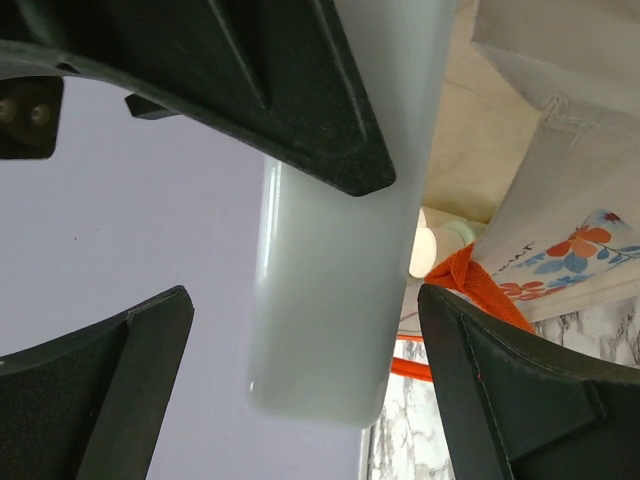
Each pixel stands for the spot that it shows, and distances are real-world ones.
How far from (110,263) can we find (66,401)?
54.3cm

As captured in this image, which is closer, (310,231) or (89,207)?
(310,231)

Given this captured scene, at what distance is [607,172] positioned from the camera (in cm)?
18.4

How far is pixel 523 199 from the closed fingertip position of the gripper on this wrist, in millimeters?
104

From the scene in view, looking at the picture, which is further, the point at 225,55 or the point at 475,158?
the point at 475,158

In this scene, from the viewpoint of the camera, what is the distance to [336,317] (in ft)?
0.386

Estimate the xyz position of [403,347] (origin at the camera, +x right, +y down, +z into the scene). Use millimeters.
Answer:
(128, 164, 630)

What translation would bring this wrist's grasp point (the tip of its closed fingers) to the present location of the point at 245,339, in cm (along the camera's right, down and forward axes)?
(-11.9, 13.4, 48.3)

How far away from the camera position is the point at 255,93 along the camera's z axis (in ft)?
0.299

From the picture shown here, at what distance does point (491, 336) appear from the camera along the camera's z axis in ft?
0.302

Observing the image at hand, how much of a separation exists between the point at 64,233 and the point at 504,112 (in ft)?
1.832

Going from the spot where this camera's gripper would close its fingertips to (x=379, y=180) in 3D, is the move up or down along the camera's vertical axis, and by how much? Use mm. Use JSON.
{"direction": "up", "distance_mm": 35}

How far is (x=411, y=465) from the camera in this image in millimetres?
575

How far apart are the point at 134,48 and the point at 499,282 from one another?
0.894 ft

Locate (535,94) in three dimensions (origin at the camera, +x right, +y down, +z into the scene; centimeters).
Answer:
(9.0, -6.4, 16.5)

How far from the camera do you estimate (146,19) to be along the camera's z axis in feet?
0.280

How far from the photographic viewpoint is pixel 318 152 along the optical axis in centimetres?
9.6

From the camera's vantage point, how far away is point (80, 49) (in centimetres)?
8.6

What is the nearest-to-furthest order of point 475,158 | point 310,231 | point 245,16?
1. point 245,16
2. point 310,231
3. point 475,158

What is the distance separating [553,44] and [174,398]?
2.032 feet

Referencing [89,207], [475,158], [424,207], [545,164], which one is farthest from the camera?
[89,207]

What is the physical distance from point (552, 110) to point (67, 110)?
1.963ft

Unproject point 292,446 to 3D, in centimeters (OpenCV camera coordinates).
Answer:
(-5.3, 34.4, 66.7)

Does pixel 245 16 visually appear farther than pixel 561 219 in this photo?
No

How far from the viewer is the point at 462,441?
0.106 metres

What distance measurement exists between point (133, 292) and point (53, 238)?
126 millimetres

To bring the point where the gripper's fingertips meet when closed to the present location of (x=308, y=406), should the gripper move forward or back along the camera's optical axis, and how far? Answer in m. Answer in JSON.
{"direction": "back", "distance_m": 0.025}
